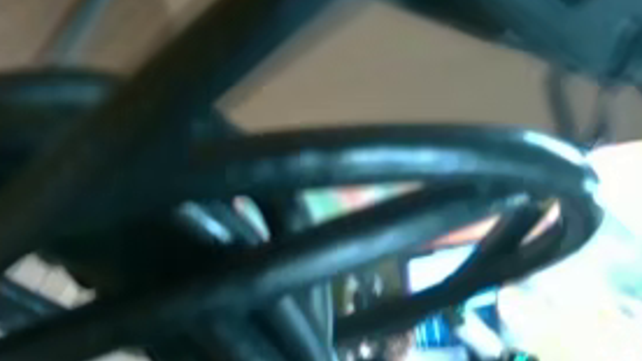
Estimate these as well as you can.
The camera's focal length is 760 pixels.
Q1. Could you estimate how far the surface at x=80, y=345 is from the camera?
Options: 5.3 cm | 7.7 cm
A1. 7.7 cm

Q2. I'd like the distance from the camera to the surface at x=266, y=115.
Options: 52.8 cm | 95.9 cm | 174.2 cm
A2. 95.9 cm

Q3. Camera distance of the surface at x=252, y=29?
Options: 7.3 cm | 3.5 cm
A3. 7.3 cm

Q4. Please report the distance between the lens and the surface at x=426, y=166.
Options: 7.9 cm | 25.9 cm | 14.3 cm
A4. 7.9 cm

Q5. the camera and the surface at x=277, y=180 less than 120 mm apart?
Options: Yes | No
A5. Yes

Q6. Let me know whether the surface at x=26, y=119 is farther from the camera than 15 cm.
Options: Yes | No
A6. No

